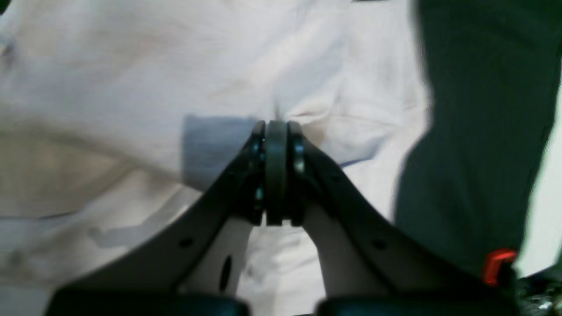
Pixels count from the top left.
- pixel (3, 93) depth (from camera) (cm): 12.3
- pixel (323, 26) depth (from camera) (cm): 15.2
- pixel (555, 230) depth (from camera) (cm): 28.5
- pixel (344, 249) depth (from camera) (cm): 6.4
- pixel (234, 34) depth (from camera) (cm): 14.1
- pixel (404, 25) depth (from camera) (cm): 16.7
